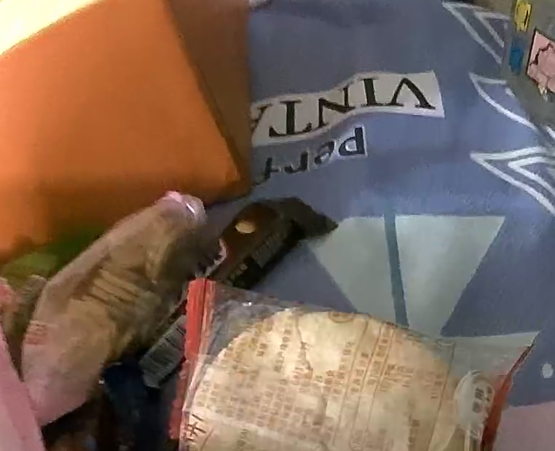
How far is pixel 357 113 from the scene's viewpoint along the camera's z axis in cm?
21.5

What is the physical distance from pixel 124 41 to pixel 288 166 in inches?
4.12

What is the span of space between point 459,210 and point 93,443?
0.165 meters

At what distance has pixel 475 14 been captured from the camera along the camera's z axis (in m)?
0.238

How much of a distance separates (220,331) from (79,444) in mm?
63

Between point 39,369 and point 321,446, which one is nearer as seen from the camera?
point 321,446

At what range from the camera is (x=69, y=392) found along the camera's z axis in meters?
0.125

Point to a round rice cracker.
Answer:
(330, 417)

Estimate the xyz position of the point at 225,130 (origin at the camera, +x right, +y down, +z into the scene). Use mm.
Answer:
(-21, -39, 180)

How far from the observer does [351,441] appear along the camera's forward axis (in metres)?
0.087

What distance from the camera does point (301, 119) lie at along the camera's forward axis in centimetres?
23.5

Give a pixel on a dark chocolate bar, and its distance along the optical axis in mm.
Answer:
(257, 250), 173 mm

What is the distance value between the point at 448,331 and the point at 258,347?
80mm

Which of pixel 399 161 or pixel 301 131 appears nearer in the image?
pixel 399 161

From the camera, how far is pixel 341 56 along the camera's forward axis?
0.252 m

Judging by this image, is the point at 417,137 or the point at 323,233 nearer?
the point at 323,233

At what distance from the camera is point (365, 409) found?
0.296ft

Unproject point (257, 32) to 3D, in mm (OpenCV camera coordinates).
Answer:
(-16, -137, 295)

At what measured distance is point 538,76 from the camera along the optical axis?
0.183m
